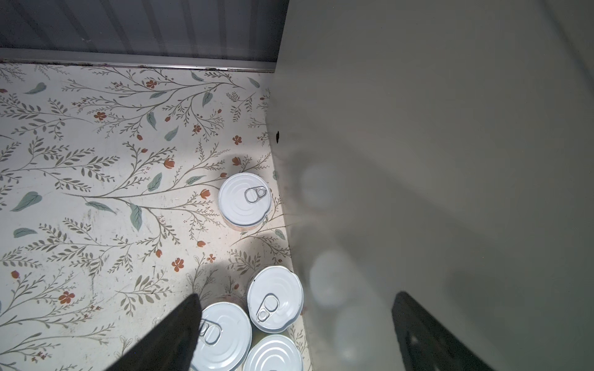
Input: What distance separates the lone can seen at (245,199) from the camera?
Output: 300 mm
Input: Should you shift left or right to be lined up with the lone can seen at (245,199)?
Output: left
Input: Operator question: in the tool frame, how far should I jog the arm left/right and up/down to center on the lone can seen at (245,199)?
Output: 72 mm left, 63 mm down
